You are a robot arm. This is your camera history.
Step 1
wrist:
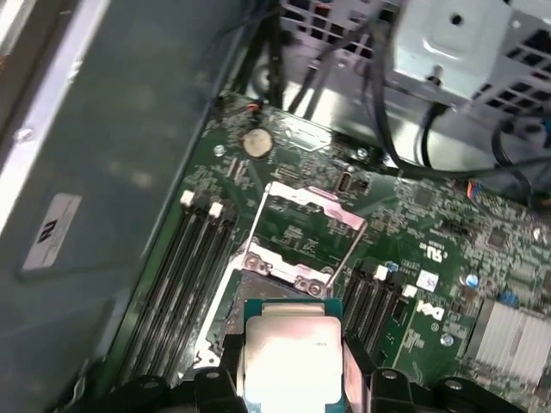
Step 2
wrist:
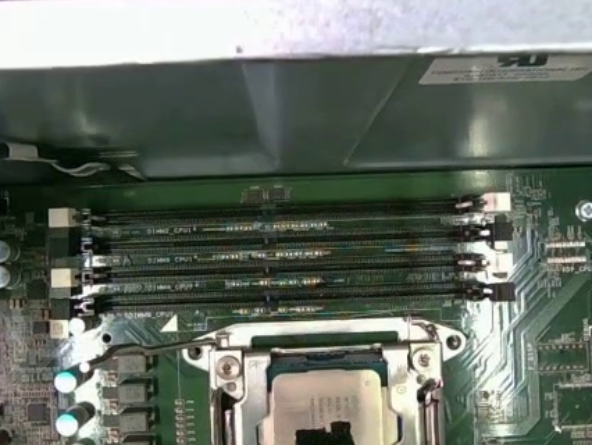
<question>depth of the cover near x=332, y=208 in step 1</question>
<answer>23.7cm or so.</answer>
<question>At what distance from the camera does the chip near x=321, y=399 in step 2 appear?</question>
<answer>I'd say 19.1cm.</answer>
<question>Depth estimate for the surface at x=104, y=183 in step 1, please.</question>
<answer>15.1cm, roughly.</answer>
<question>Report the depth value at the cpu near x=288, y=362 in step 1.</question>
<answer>I'd say 14.8cm.</answer>
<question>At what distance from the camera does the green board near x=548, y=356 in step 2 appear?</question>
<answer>About 20.2cm from the camera.</answer>
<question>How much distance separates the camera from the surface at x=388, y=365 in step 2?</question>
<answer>Around 19.4cm.</answer>
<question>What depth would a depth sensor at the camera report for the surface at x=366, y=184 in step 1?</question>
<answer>That's 23.5cm.</answer>
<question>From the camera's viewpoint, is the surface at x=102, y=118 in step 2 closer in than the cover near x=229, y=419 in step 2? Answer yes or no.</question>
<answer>yes</answer>
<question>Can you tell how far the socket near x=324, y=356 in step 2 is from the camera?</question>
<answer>19.5cm or so.</answer>
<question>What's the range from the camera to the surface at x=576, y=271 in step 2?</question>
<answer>Roughly 20.4cm from the viewpoint.</answer>
